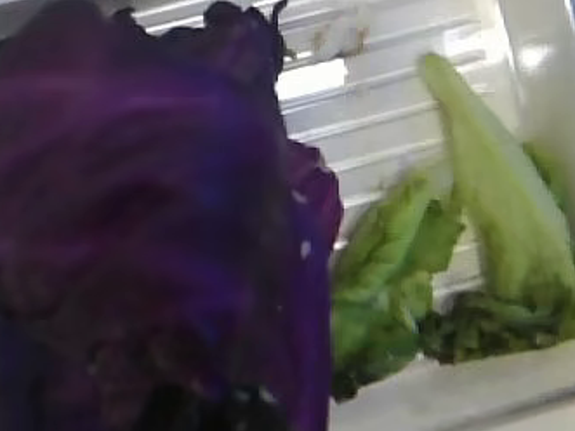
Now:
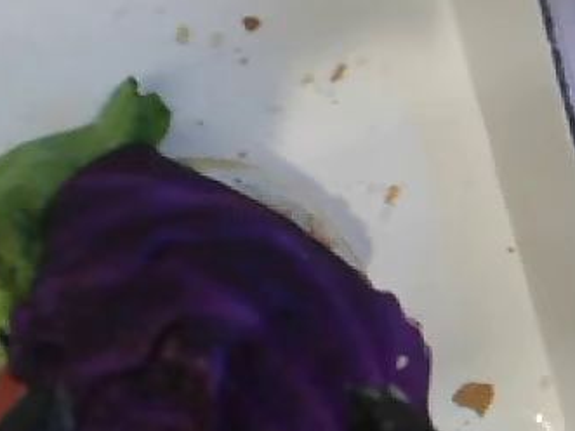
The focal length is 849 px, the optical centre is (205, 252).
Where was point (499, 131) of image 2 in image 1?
out of view
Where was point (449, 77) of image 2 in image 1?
out of view
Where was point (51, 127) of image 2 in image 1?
out of view
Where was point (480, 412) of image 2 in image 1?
out of view
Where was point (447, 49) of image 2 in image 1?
out of view
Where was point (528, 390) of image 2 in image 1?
out of view
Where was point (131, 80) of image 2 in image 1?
out of view
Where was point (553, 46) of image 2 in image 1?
out of view
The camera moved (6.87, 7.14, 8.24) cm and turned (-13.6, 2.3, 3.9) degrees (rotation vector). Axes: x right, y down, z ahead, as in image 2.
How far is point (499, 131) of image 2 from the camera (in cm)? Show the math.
In image 1: out of view, so can't triangulate
Depth by eye ≈ 21.3 cm
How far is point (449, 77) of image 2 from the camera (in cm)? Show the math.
In image 1: out of view, so can't triangulate
Depth by eye ≈ 21.1 cm
